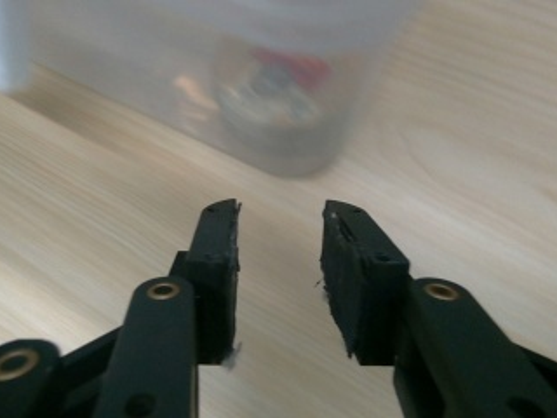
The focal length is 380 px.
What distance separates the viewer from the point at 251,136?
19.3cm

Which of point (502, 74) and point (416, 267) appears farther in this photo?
point (502, 74)

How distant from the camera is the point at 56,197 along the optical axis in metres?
0.178

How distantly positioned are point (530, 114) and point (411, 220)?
8.8 cm

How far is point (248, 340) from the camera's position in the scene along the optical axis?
0.520 ft

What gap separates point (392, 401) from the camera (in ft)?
0.499

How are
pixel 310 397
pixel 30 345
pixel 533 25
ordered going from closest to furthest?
pixel 30 345
pixel 310 397
pixel 533 25

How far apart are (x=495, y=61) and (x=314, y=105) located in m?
0.103

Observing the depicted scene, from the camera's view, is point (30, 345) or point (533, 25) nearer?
point (30, 345)

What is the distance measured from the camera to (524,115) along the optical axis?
202 millimetres

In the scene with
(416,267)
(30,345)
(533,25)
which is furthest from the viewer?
(533,25)

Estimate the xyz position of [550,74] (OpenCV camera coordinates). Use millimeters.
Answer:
(144, -72, 212)

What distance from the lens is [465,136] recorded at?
0.197m

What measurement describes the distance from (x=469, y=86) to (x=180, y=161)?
6.19 inches

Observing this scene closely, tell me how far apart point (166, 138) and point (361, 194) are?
4.00 inches

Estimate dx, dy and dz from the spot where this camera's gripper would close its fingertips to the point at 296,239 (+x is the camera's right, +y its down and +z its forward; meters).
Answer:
(0.008, 0.008, 0.062)

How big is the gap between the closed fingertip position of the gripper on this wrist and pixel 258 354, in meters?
0.070

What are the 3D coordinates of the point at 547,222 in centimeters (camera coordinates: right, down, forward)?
(12.2, 0.6, 18.2)

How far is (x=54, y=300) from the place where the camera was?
16.1 centimetres

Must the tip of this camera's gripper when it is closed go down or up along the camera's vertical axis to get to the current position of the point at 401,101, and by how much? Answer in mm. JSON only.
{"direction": "up", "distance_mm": 63}

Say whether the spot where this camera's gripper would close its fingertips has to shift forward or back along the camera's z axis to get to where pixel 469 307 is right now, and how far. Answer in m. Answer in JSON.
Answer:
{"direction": "back", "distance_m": 0.044}

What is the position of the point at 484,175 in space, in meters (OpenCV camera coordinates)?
(0.099, -0.016, 0.189)

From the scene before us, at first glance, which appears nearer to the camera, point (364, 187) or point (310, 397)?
point (310, 397)

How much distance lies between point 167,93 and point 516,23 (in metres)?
0.200

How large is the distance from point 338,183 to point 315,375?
0.086 metres

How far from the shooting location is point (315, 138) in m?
0.194

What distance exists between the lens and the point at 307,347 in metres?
0.158
